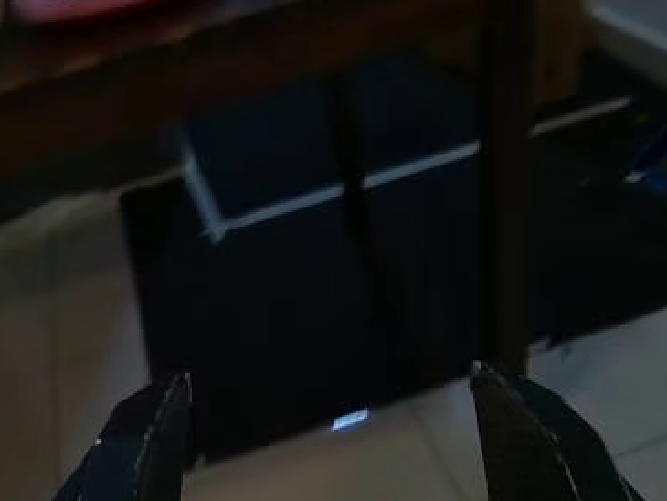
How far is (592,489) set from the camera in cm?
7.9

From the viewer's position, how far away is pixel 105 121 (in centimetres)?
58.7

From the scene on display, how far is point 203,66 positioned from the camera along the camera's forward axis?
58.7cm

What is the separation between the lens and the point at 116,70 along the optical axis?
0.565m

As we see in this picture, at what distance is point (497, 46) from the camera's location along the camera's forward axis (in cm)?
69.2

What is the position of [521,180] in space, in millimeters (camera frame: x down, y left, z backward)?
(-72, -194, -795)

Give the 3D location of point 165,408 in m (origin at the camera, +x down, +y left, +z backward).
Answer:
(0.020, 0.021, -0.091)

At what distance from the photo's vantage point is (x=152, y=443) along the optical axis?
0.274ft

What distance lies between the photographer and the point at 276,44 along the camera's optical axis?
0.597 meters

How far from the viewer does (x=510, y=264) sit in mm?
851

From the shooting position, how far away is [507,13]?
26.29 inches

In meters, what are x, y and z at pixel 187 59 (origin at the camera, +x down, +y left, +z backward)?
(-0.148, 0.114, -0.580)
